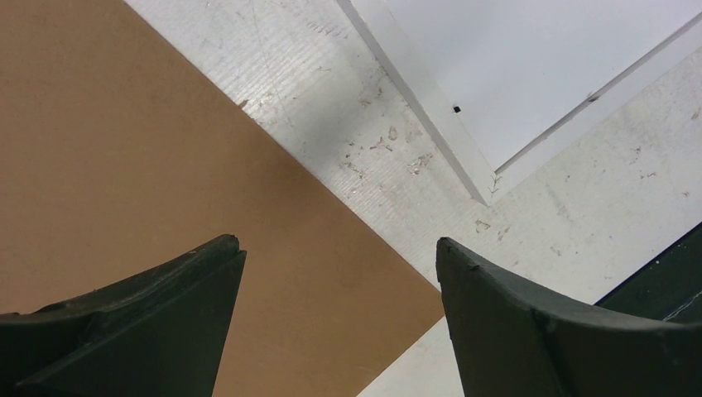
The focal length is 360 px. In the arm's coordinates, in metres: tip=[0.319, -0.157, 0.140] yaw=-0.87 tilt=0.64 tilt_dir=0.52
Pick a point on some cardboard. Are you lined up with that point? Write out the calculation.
Cardboard: at (142, 169)
Going straight down, the gripper lands at: (320, 182)
Error right in the image ~ -0.127 m
Error up in the image ~ 0.013 m
Image right, in the arm's axes = (cos(yaw), sin(yaw)) = (cos(-0.87), sin(-0.87)) = (0.645, -0.764)
Image up, in the arm's axes = (-sin(yaw), cos(yaw)) = (0.764, 0.645)
Move = error right * image right + error up * image up = -0.127 * (0.645, -0.764) + 0.013 * (0.764, 0.645) = (-0.072, 0.105) m
Goal = tip + move = (0.319, -0.157) + (-0.072, 0.105) = (0.247, -0.052) m
Length of the move = sqrt((-0.072)**2 + 0.105**2) = 0.127 m
Lined up (within 0.02 m)? 0.127 >= 0.02, so no
